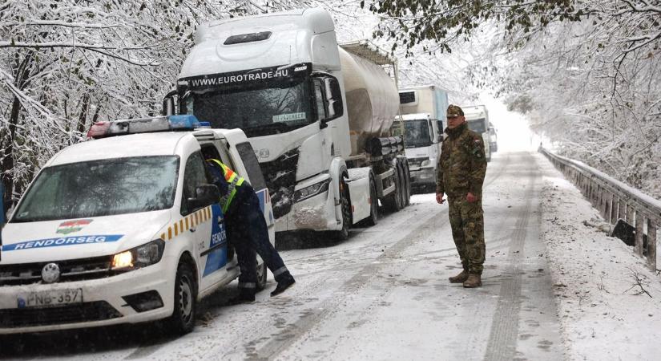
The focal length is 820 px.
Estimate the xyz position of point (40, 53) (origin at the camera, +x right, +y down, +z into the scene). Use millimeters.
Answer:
(-3960, -1734, 11203)

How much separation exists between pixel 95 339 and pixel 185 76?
6635mm

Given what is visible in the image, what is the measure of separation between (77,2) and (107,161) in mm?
6355

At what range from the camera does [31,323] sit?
20.7 feet

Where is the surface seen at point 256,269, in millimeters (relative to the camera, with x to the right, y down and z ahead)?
(-779, 936, 8672)

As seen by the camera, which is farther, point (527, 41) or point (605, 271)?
point (527, 41)

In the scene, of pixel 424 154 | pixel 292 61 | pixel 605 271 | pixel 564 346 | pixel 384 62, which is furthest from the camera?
pixel 424 154

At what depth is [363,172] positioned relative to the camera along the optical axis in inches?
589

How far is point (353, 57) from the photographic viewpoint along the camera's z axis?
16.7 metres

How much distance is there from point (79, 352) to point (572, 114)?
22.7 m

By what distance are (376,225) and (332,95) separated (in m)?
4.12

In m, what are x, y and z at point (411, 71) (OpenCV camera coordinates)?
(4.02, -5.40, 40.78)

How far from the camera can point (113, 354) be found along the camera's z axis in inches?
251

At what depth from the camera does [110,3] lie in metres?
12.5

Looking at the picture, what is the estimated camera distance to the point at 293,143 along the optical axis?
1248 cm

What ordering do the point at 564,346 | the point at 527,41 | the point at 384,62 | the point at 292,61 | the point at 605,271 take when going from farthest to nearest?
the point at 384,62, the point at 527,41, the point at 292,61, the point at 605,271, the point at 564,346

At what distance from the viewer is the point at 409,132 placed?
24.5m

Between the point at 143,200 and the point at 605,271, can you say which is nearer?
the point at 143,200

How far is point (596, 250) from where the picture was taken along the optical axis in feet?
36.6

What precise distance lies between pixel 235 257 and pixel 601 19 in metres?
7.56

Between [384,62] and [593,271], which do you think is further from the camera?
[384,62]

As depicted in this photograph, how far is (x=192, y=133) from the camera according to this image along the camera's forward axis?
8164 mm

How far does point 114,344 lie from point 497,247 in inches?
266
